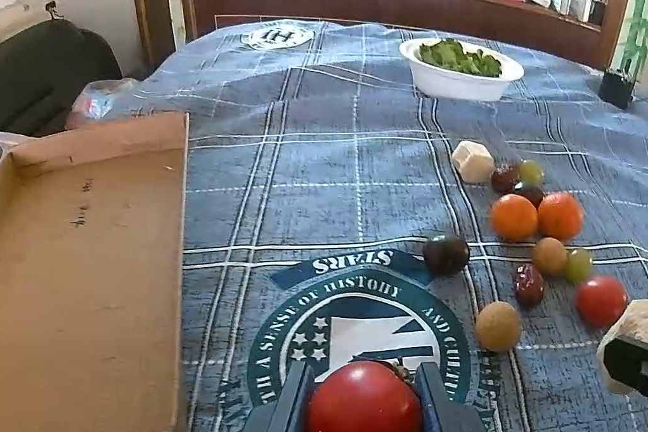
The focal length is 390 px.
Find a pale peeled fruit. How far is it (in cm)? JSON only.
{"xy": [472, 158], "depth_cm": 29.6}
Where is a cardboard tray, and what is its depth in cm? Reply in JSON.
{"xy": [42, 353], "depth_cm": 17.0}
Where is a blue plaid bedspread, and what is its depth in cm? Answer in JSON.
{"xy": [321, 173], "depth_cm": 30.8}
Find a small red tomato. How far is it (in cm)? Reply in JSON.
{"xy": [602, 299], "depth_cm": 20.6}
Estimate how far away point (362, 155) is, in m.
0.329
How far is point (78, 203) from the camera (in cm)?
26.0
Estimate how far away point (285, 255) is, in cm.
24.6
